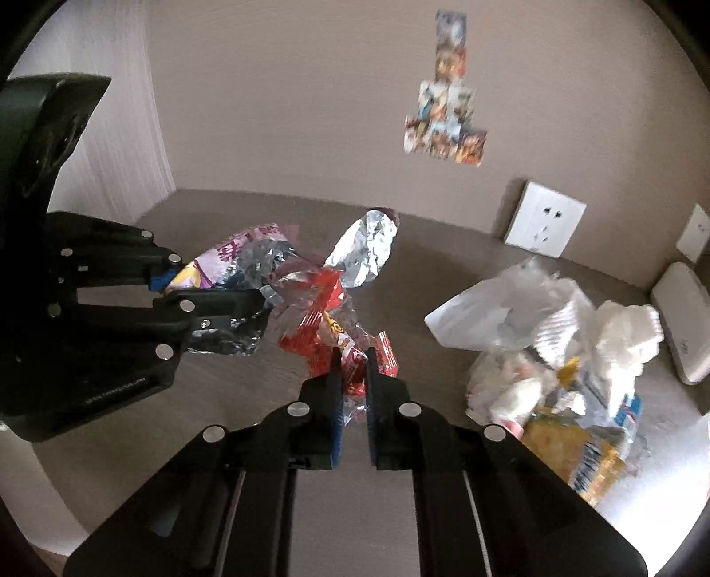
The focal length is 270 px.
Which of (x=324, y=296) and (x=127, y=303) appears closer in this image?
(x=324, y=296)

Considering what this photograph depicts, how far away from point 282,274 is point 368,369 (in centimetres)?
5.4

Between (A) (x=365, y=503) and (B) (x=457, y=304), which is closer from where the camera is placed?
(A) (x=365, y=503)

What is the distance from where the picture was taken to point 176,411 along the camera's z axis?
14.7cm

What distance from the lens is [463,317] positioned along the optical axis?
180 millimetres

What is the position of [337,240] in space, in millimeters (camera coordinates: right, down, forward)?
(-18, -52, 277)

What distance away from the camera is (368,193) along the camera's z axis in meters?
0.308

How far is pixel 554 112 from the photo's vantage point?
0.168 m

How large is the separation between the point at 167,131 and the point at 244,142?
0.518 ft

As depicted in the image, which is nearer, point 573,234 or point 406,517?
point 406,517

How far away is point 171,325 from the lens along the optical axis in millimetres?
87

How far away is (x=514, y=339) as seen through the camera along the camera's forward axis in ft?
0.518

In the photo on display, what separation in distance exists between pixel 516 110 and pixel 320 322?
267 mm

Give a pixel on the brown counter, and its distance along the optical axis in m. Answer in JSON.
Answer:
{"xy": [444, 266], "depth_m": 0.255}

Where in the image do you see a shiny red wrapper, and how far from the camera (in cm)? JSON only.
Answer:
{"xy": [351, 355], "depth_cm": 10.2}

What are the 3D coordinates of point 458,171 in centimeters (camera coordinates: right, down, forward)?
(11.1, -12.8, 25.6)

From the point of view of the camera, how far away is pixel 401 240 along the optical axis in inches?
11.03

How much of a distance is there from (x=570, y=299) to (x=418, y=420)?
143 mm

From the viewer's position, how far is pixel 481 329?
0.567 ft
